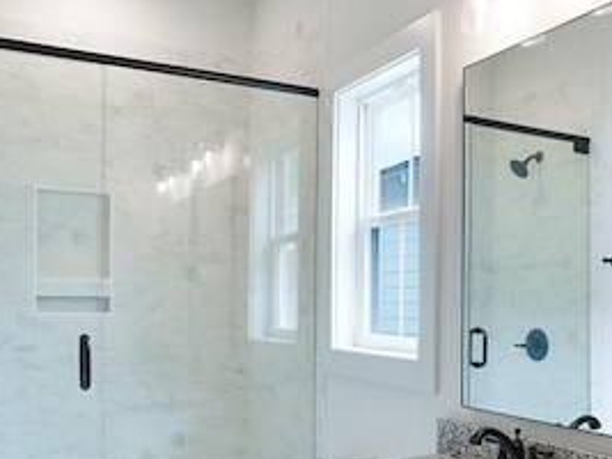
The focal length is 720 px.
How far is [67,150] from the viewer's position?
123 inches

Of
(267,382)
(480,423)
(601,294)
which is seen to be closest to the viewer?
(601,294)

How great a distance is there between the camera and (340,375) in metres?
2.52

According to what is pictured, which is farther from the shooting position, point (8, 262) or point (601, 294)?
point (8, 262)

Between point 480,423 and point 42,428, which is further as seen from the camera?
point 42,428

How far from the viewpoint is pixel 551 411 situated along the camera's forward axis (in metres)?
1.59

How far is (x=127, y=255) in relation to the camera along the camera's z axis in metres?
3.15

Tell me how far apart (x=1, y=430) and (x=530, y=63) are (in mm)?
2420

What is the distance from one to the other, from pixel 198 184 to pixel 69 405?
3.43 ft

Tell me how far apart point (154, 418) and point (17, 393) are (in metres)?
0.53

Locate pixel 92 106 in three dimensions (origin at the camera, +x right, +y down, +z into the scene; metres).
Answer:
(-0.82, -0.47, 3.13)

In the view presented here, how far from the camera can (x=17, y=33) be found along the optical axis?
3156mm

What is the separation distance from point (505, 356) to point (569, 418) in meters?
0.27

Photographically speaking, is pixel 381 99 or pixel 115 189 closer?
pixel 381 99

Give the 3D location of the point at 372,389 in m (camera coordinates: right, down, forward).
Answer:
(0.23, 0.53, 2.34)

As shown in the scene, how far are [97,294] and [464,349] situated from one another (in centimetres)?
176

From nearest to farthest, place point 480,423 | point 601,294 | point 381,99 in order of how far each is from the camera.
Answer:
point 601,294
point 480,423
point 381,99

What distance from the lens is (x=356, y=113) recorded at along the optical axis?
2658 mm

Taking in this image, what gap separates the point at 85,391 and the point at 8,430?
31 centimetres

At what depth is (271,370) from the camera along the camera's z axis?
3.01m

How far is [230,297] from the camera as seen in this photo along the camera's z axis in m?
3.25

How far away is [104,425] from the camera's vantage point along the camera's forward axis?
3078mm

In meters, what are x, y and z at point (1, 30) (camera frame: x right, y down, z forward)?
(-1.15, -0.75, 3.13)
